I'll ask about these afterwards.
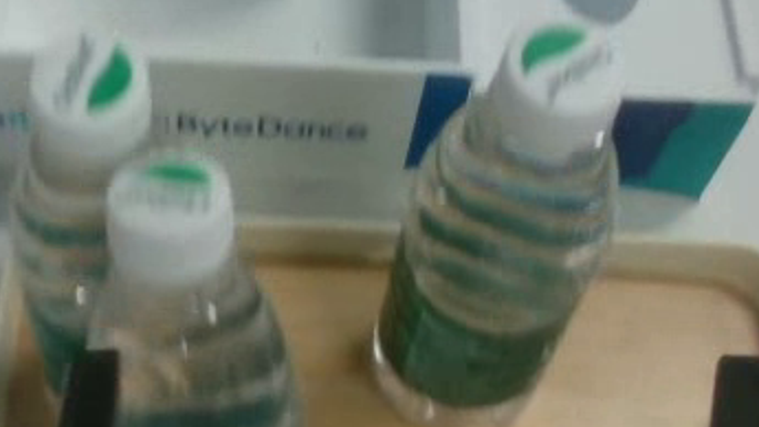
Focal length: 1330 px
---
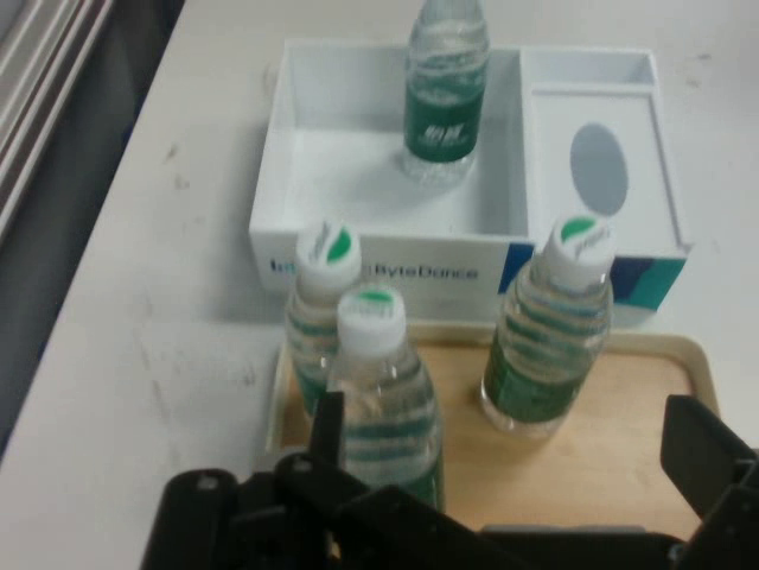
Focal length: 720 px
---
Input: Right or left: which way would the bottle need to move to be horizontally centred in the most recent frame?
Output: Left.
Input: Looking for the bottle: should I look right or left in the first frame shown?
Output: Right.
